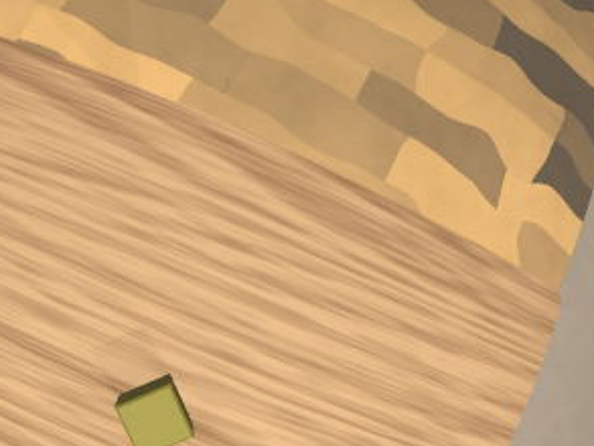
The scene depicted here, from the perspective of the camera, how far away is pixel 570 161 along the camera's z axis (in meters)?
0.318

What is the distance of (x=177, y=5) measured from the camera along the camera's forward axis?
0.879ft

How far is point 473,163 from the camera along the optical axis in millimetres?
299

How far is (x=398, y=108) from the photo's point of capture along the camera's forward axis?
291mm

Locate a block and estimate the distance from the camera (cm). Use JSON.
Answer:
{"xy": [155, 416], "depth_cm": 21.9}

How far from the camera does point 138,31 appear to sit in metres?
0.262

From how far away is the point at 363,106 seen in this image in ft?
0.938

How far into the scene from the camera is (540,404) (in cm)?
126.3

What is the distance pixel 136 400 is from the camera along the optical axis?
0.218 m
